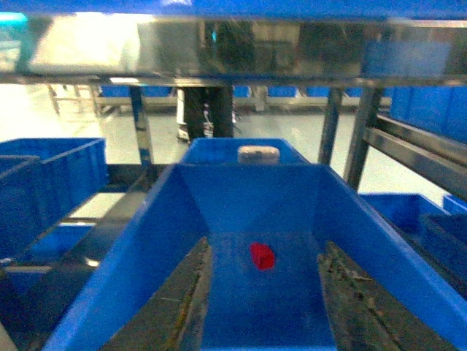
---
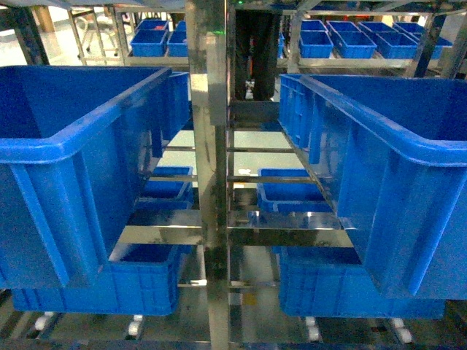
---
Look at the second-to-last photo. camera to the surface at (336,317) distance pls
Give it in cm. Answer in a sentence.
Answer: It's about 8.6 centimetres away.
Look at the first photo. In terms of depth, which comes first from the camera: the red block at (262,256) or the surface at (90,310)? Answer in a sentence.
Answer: I'd say the surface at (90,310).
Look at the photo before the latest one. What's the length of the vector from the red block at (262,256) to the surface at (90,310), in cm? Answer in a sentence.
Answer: It comes to 36.7 centimetres.
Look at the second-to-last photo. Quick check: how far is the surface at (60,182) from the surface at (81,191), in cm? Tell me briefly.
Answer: About 11.1 centimetres.
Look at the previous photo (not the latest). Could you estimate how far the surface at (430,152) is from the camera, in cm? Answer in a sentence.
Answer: It's 75.8 centimetres away.
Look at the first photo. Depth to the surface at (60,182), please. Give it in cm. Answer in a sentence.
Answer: It's 76.0 centimetres away.
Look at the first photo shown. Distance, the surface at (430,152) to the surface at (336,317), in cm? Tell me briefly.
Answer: Around 83.3 centimetres.
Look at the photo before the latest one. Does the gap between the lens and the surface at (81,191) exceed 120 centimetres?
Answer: No.
